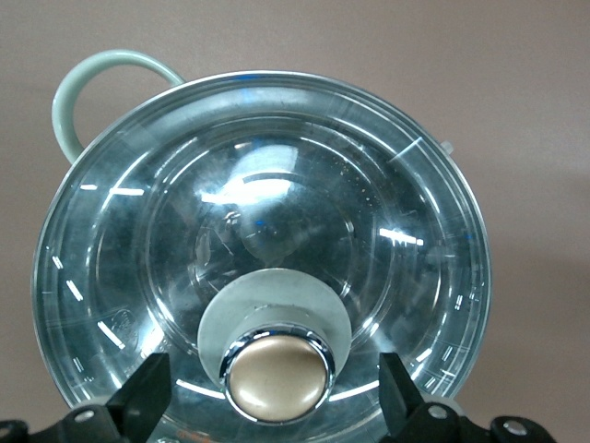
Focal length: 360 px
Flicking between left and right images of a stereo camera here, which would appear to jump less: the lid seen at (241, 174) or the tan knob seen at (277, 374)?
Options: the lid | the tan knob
the lid
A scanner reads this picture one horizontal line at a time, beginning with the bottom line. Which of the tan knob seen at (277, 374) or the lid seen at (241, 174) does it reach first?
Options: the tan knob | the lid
the tan knob
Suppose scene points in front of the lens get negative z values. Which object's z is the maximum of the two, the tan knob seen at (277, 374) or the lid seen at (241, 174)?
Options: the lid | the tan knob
the tan knob
